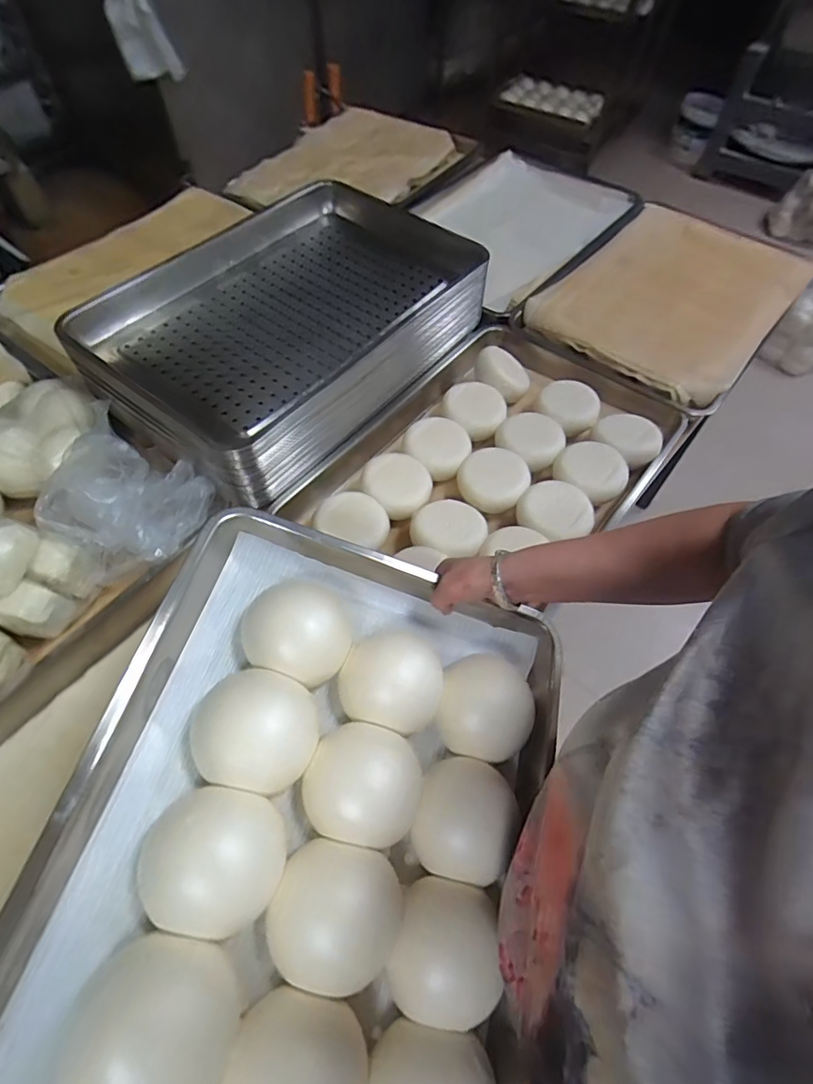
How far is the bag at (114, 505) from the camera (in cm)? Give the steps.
Opposite edges: (64, 457), (185, 547)
True size ≈ 19.7 cm
Apparent size = √((185 - 64)² + (547 - 457)²) = 151 px
Focal length ≈ 530 px
Distance from the camera = focal length · true size / apparent size = 530 · 19.7 / 151 = 69.1 cm
